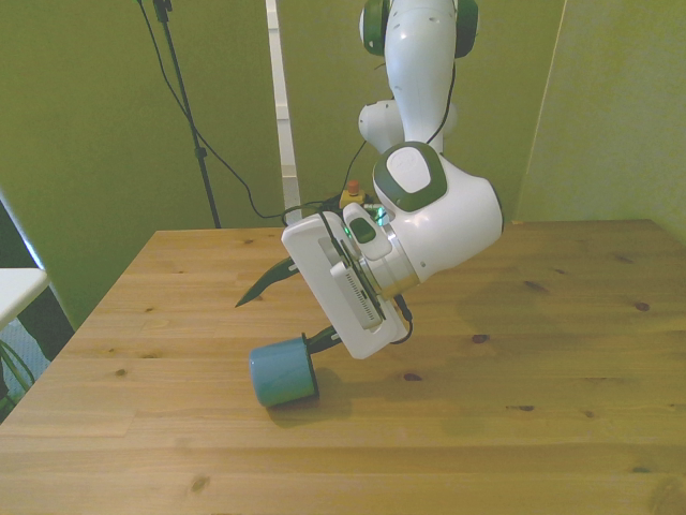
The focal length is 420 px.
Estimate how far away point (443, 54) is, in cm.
60.3
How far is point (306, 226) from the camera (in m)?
0.505
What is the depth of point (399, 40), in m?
0.617
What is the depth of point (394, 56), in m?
0.626
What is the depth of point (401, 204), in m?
0.511
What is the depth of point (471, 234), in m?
0.488
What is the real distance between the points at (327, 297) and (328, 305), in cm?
1.0
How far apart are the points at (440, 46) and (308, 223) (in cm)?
32.9
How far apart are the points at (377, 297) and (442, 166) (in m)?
0.182
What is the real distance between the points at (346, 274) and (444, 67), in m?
0.340
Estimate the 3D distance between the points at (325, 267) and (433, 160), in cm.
18.8
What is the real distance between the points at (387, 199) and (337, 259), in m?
0.098
